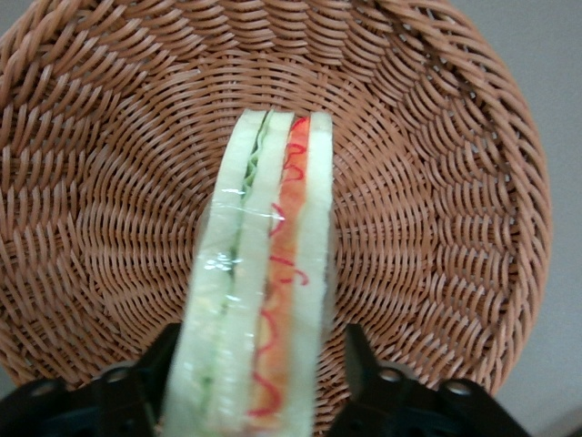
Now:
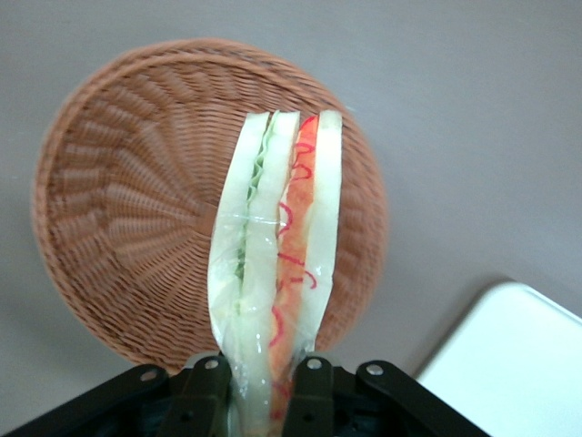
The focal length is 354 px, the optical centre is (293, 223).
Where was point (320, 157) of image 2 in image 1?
moved
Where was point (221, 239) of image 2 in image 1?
moved
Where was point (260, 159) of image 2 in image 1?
moved
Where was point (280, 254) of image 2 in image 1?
moved
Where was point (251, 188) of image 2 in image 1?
moved
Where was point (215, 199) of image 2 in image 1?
hidden
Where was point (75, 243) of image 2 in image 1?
[19, 228]
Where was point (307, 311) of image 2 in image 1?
moved
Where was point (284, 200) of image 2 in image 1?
moved
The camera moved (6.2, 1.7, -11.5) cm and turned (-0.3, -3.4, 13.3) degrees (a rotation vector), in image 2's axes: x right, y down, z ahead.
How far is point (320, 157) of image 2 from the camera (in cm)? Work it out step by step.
Match in image 1: it moved, so can't triangulate
Depth ≈ 15.6 cm
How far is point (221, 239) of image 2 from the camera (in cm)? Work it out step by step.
Match in image 1: it moved, so can't triangulate
Depth ≈ 14.3 cm
